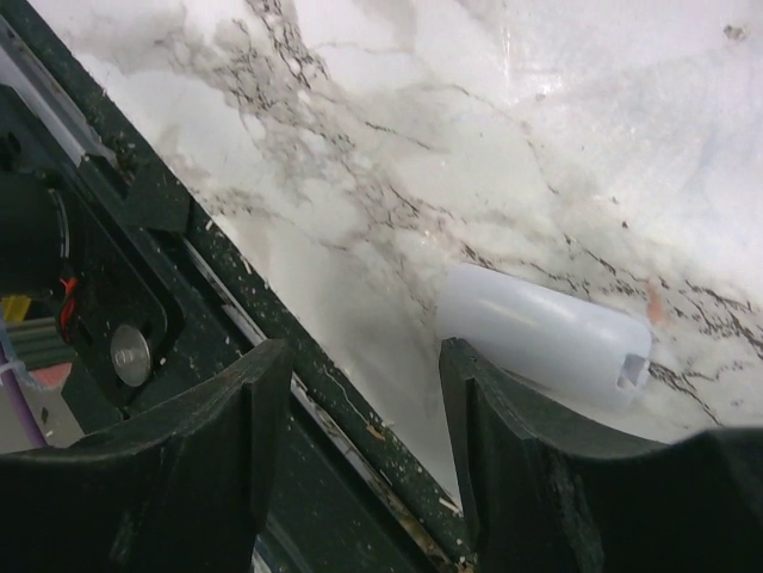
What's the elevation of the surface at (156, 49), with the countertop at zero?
0.0 cm
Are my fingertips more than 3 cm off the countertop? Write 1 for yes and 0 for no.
0
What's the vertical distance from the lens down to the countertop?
14.2 cm
